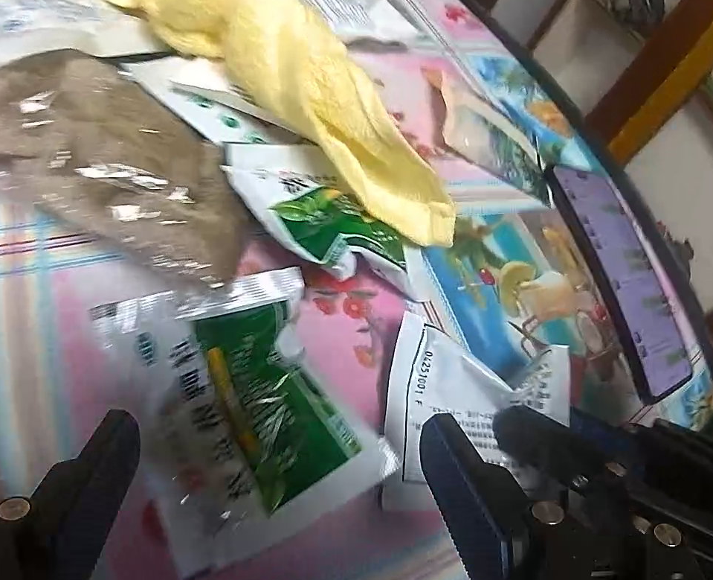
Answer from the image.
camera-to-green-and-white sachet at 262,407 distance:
129 millimetres
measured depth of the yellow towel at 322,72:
158 millimetres
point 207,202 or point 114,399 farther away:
point 207,202
